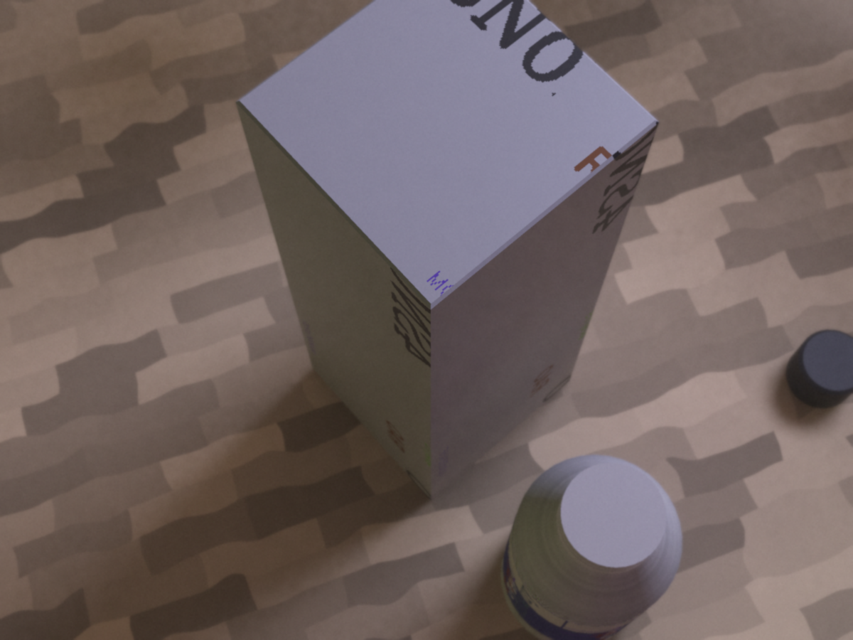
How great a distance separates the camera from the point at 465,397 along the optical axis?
368 mm

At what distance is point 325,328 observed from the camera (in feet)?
1.31

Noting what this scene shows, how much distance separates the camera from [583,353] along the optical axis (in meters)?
0.48

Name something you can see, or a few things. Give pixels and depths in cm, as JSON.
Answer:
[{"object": "cylinder", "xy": [822, 369], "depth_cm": 46.0}]

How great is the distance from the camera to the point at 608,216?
0.32 meters

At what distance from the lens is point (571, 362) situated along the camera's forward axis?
45.1 cm

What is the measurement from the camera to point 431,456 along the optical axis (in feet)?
1.30

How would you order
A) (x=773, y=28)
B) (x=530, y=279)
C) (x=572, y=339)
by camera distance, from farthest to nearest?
(x=773, y=28)
(x=572, y=339)
(x=530, y=279)

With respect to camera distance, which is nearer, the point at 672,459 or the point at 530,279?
the point at 530,279

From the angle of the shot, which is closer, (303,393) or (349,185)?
(349,185)

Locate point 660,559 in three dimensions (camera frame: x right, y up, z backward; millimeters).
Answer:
(70, -71, -365)

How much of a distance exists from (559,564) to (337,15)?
28.2cm

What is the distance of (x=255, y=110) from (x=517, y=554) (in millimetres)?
165

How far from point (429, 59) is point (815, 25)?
0.991 ft

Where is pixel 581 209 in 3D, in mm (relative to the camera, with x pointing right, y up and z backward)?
(38, 27, -299)

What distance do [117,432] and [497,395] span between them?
0.530 feet

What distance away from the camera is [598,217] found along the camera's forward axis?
317mm

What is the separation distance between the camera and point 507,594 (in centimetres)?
43.5
